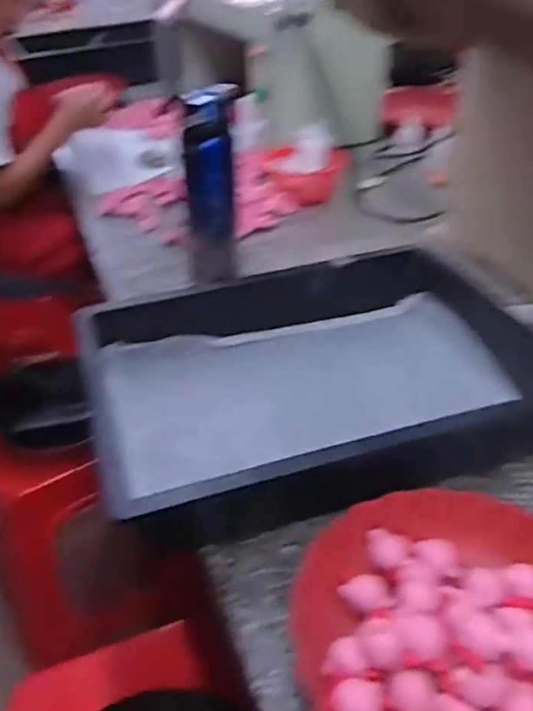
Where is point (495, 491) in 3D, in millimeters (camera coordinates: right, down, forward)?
(221, 132, 610)

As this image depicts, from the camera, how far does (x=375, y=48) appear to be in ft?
4.220

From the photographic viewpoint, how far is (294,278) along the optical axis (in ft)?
2.494

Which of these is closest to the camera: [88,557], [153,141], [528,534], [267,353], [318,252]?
[528,534]

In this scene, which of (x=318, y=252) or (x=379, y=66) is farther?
(x=379, y=66)

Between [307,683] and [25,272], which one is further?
[25,272]

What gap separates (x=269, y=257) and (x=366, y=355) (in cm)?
29.5

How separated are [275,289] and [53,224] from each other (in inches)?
34.76

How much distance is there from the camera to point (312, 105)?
128.7cm

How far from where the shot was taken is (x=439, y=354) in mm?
725

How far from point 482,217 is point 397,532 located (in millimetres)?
711

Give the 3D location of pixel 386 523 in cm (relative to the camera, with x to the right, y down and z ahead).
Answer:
(9.8, 13.8, 50.9)

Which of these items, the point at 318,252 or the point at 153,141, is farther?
the point at 153,141

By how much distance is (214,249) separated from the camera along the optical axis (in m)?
0.839

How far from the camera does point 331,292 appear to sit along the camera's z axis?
2.576ft

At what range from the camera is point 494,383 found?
676 mm

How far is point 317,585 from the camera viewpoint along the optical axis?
0.479 m

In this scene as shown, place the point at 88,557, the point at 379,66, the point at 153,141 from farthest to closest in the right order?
the point at 153,141
the point at 379,66
the point at 88,557

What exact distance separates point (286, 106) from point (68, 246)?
628 mm

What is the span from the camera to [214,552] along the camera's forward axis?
534mm

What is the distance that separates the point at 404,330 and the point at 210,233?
288 millimetres

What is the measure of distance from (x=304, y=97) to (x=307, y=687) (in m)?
1.143

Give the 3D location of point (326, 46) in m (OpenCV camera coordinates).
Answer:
(0.119, -0.631, 1.243)
